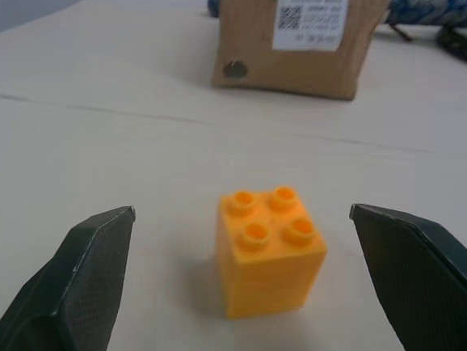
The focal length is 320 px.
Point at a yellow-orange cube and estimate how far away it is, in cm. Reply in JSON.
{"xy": [271, 249], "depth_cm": 10.8}
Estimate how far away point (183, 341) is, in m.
0.113
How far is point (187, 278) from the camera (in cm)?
13.4
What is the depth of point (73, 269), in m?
0.062
